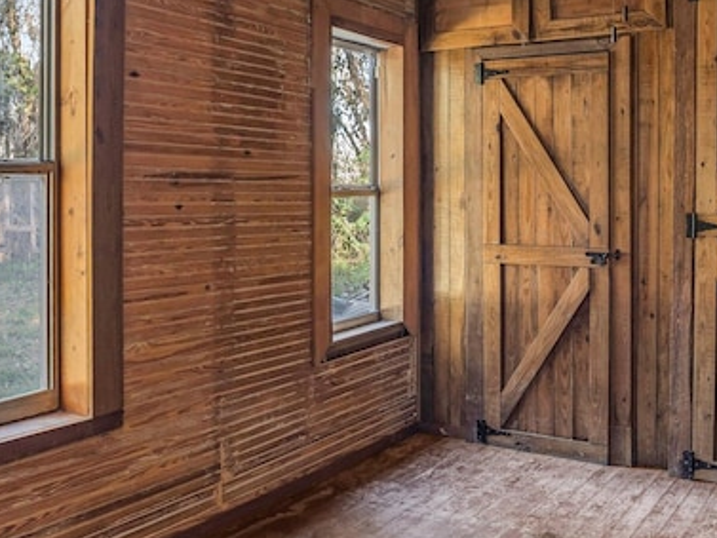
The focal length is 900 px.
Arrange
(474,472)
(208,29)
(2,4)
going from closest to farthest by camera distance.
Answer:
(2,4), (208,29), (474,472)

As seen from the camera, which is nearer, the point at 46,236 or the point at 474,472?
the point at 46,236

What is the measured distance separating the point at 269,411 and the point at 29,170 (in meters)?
1.61

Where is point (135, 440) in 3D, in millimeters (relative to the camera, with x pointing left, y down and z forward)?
(840, 645, 3382)

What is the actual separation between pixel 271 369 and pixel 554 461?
1.77 meters

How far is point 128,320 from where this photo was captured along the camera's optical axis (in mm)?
3313

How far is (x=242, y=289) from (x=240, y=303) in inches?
2.3

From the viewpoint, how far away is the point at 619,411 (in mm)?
4837

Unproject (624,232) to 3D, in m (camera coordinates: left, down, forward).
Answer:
(-1.41, -0.19, 4.77)

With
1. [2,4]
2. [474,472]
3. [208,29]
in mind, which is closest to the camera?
[2,4]

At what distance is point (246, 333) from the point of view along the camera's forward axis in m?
3.92

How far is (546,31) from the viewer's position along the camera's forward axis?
4.88m

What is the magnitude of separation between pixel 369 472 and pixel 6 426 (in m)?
2.13

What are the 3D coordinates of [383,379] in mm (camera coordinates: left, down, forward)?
(-137, 617, 5038)

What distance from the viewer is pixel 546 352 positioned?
500 centimetres

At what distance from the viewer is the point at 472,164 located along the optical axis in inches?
204

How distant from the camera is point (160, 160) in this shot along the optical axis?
11.3 feet

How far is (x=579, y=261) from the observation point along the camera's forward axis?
4878 mm

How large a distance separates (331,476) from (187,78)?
214cm

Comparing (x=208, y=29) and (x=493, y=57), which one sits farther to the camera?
(x=493, y=57)

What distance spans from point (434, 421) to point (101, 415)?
267cm

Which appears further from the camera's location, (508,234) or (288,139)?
(508,234)

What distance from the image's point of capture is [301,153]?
14.1 ft
